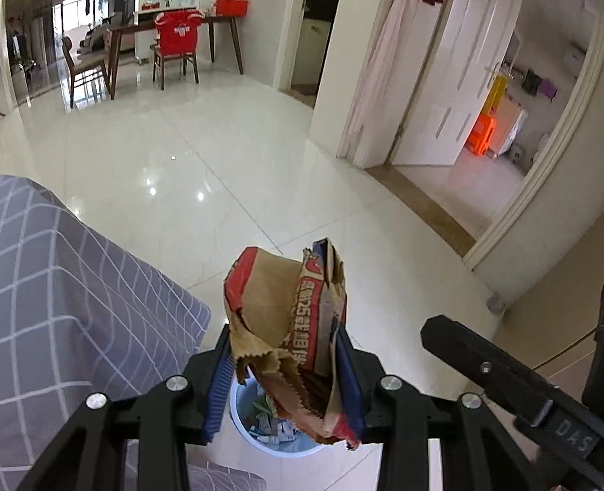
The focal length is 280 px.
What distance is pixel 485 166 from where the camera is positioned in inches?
95.57

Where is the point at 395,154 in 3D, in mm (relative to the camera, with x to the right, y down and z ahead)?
(634, -612, 1714)

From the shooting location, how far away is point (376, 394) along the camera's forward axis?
7.1 cm

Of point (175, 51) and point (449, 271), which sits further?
point (175, 51)

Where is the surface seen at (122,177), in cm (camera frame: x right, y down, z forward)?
(-93.2, -37.1, 119.6)

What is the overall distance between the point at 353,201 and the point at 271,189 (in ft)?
1.386

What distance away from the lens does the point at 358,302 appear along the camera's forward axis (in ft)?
3.304

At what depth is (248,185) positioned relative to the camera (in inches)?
52.05

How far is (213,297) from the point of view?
898 mm

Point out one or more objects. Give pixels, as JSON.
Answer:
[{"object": "crumpled paper bag", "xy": [302, 320]}]

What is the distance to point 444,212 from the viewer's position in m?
1.562

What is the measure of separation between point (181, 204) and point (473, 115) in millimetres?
2164

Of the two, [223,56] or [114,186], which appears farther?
[223,56]

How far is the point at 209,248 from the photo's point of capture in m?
1.029

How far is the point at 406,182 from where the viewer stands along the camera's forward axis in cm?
168.0

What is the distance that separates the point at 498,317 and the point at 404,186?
0.955 metres

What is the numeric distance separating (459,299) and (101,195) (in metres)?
1.800

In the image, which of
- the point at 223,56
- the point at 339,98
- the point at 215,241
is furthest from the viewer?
the point at 223,56
